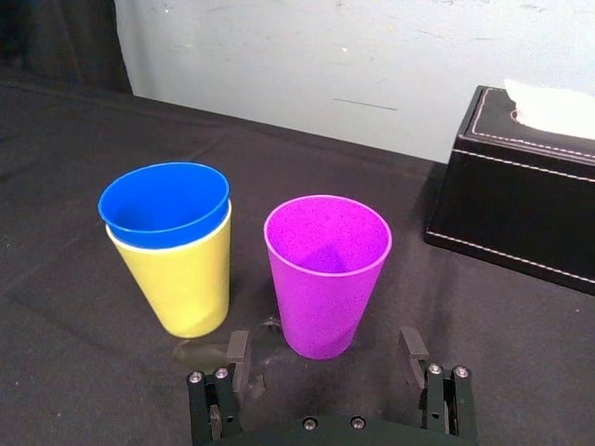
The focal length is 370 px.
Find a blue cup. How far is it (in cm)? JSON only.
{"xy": [165, 204], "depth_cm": 21.9}
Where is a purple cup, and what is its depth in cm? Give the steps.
Position in the image: (329, 243)
Edges: (319, 195), (349, 345)
Size in pixels = sqrt((349 - 319)**2 + (345 - 195)**2) = 153 px
Real size ~ 8.9 cm
Distance = focal length * real size / size in pixels = 370 * 8.9 / 153 = 21.5 cm
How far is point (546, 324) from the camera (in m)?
0.241
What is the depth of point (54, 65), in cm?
75.2
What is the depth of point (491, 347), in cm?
22.7
